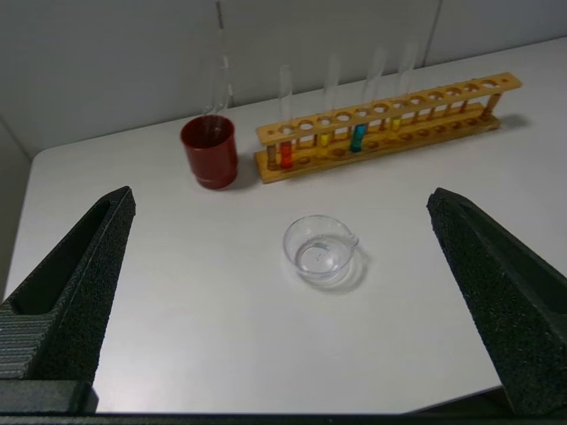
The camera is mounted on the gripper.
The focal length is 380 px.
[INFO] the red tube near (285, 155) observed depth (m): 0.579
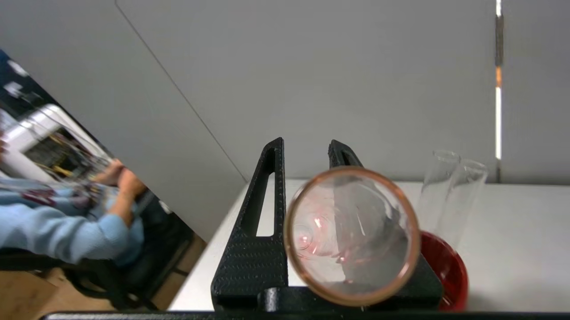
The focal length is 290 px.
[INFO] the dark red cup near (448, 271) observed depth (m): 0.224
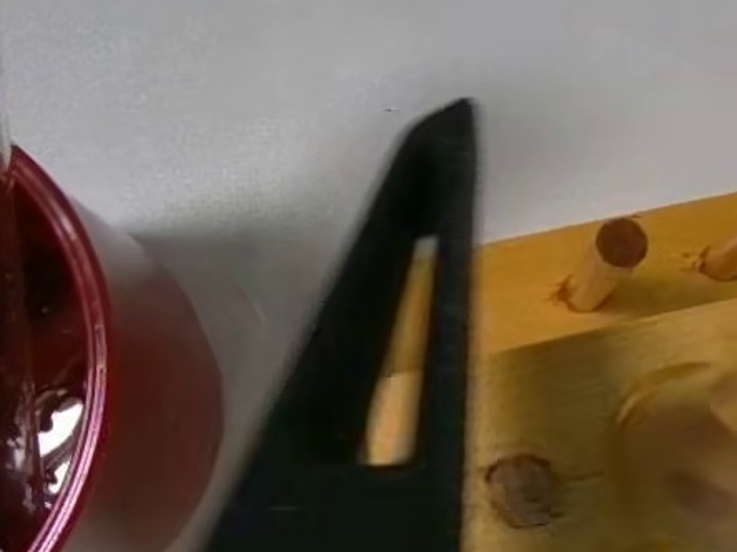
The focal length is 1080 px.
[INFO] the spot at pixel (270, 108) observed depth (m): 0.245
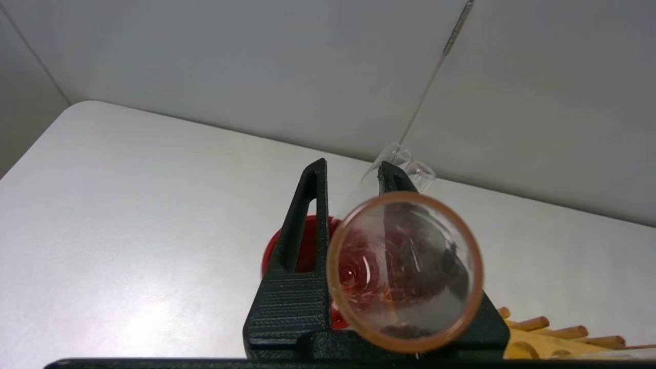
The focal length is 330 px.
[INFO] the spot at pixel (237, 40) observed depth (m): 0.303
